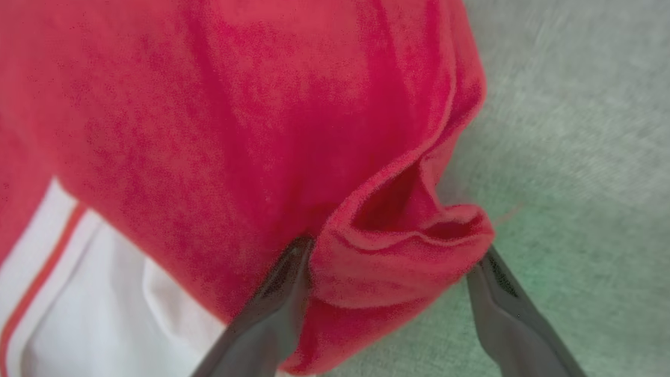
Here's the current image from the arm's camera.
Q: What depth does the camera see the point at [661, 239] at? I need it in centimetres. Tell me briefly.
A: Estimated at 9.0 centimeters.
Q: Please determine how far apart the point at [324, 5] and the point at [661, 239] are. I need it in centimetres. Tell me briefly.
A: About 10.9 centimeters, straight-line.
Q: Straight-line distance, the point at [543, 121] to the point at [354, 102]? I need it in centimetres. Answer in a sentence.
A: I'd say 5.0 centimeters.
Q: Please tell me the depth of the point at [354, 102] as seen from the camera. I need it in centimetres. Tell me briefly.
A: Estimated at 9.0 centimeters.
Q: How far does the point at [324, 5] lie from the point of view of this shot? I need it in centimetres. Answer in a sentence.
A: It's roughly 8.9 centimeters from the lens.
Q: How far are the point at [574, 50] and the point at [469, 176] from each other? I need it in centimetres. Answer in a sentence.
A: It comes to 4.2 centimeters.
Q: distance from camera to the point at [543, 121]? I need it in centimetres. Tell me briefly.
A: Somewhere near 9.1 centimeters.
Q: Say the depth of the point at [340, 173]. I need it in centimetres. Answer in a sentence.
A: That's 9.4 centimeters.
